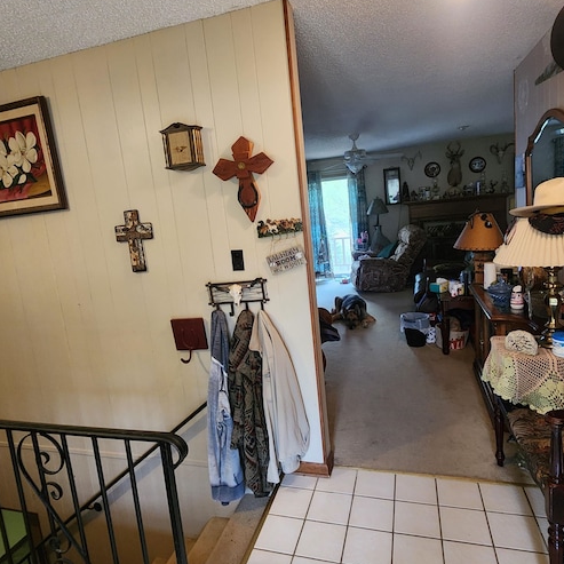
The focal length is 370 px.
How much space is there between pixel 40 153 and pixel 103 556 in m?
2.82

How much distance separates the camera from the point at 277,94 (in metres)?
1.77

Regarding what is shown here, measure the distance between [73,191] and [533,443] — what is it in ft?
8.56

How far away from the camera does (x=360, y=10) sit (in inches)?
74.4

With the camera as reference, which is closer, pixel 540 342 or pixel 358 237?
pixel 540 342

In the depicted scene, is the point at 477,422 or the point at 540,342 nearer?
the point at 540,342

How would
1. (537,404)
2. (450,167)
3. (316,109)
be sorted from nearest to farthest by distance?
(537,404)
(316,109)
(450,167)

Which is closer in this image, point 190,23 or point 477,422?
point 190,23

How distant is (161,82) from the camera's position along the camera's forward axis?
192 centimetres

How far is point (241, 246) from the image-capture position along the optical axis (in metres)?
1.97

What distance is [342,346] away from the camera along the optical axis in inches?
157

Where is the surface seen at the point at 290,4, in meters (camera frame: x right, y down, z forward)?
(0.04, -1.33, 1.75)

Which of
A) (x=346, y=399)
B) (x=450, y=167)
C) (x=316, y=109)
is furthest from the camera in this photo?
(x=450, y=167)

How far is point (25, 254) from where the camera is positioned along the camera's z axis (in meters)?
2.37

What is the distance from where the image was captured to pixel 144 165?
6.65ft

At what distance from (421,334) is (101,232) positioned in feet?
10.0

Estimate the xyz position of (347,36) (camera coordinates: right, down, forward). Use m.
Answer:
(0.39, -1.46, 2.16)

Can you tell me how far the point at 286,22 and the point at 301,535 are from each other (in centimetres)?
238

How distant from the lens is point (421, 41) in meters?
2.32

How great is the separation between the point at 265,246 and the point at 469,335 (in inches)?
110

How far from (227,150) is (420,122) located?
3794mm

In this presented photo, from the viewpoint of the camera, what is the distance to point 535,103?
8.46ft

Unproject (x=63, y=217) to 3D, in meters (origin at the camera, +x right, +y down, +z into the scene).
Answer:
(-1.31, -0.39, 2.24)
